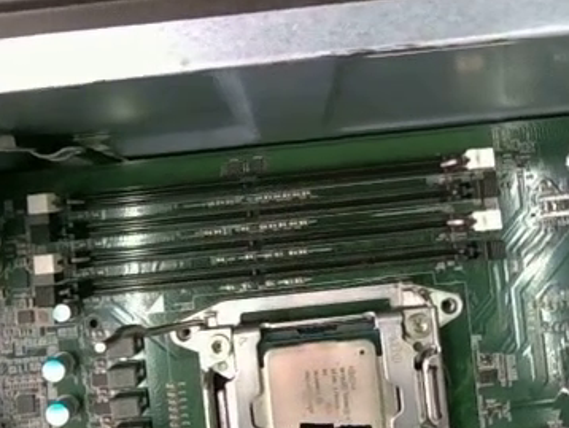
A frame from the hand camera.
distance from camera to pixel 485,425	0.223m
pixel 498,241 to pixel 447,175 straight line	0.029m
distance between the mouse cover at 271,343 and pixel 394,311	Not visible
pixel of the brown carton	Brown carton not visible
